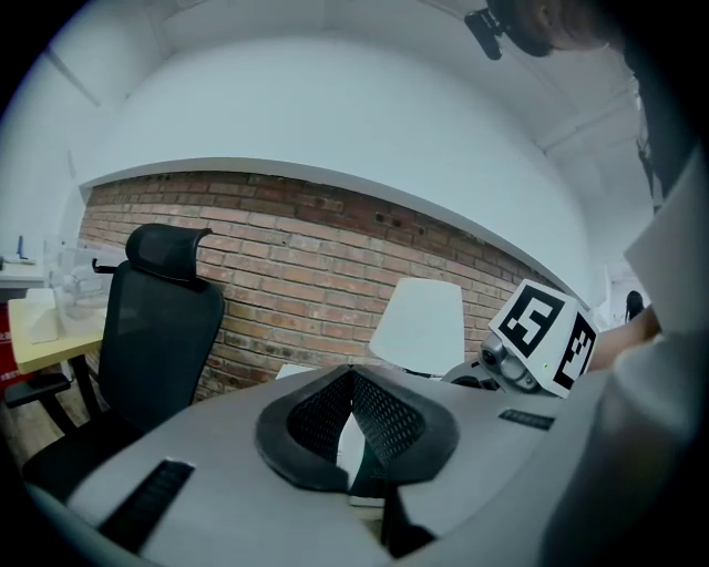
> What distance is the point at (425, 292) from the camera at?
approx. 308 millimetres
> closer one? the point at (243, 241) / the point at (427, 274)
the point at (243, 241)
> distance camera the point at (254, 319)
approx. 558 millimetres
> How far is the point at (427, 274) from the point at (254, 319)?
approx. 708 millimetres
